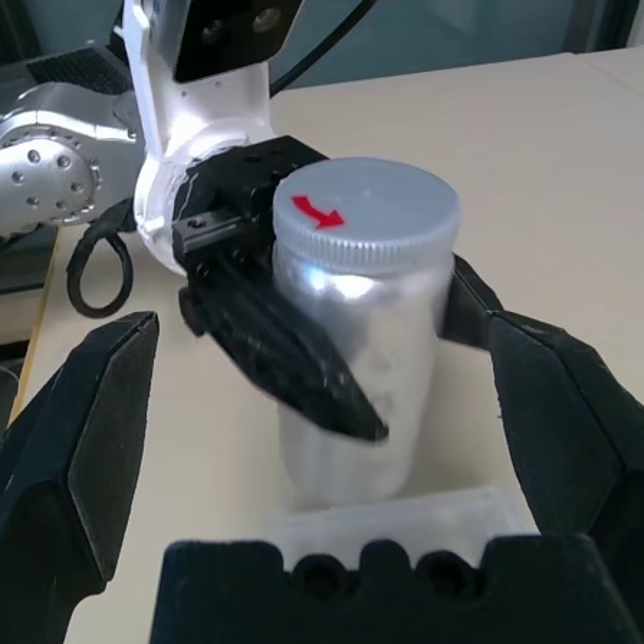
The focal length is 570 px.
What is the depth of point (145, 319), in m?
0.12
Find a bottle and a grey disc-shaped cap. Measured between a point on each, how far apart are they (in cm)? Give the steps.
Bottle: at (368, 273), depth ~ 13.4 cm
Grey disc-shaped cap: at (321, 206), depth ~ 13.9 cm
Offset across the image ~ 2.0 cm
Depth offset = 13.9 - 13.4 = 0.5 cm
Straight-line distance = sqrt(offset across the image**2 + depth offset**2) = sqrt(2.0**2 + 0.5**2) = 2.1 cm
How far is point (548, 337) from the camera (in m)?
0.10
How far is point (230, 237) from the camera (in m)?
0.16
